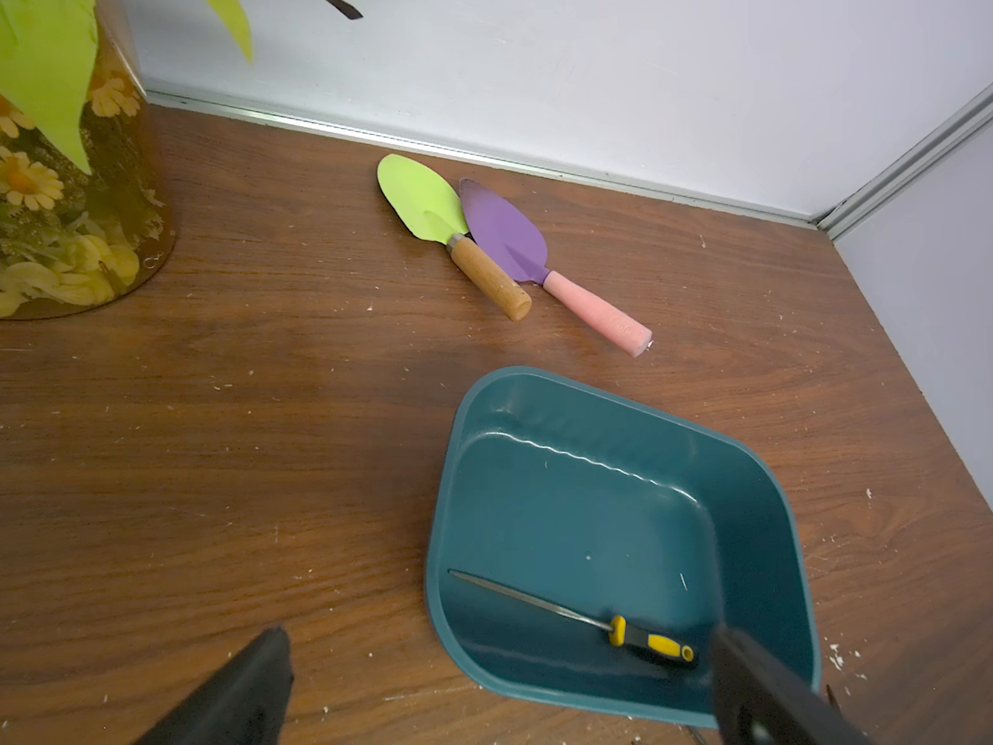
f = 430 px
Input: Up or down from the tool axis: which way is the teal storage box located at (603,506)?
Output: down
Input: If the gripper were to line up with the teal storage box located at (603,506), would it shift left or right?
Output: right
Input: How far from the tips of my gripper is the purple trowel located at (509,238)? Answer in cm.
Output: 35.6
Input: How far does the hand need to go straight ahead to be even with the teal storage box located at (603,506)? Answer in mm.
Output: 186
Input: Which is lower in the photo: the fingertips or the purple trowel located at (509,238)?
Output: the fingertips
